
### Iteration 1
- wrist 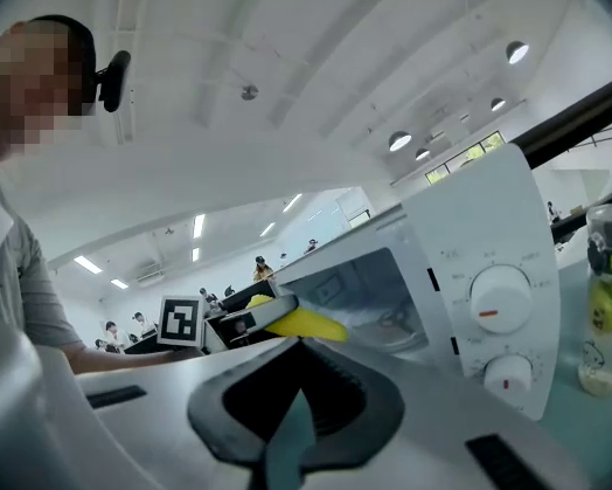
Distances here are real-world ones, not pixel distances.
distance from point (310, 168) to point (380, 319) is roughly 3.52 metres
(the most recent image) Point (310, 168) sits 3.43 metres from the camera.

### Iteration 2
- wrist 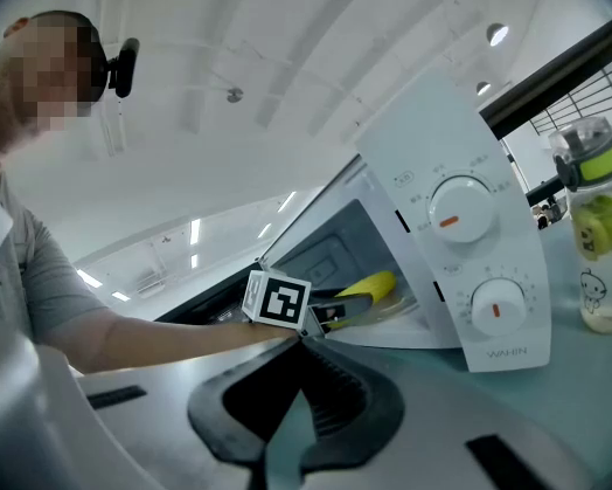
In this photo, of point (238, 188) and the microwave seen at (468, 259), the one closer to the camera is the microwave seen at (468, 259).
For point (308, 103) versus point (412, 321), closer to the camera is point (412, 321).
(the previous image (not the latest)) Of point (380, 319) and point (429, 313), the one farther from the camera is point (380, 319).
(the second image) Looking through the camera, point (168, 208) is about 1.76 metres away.
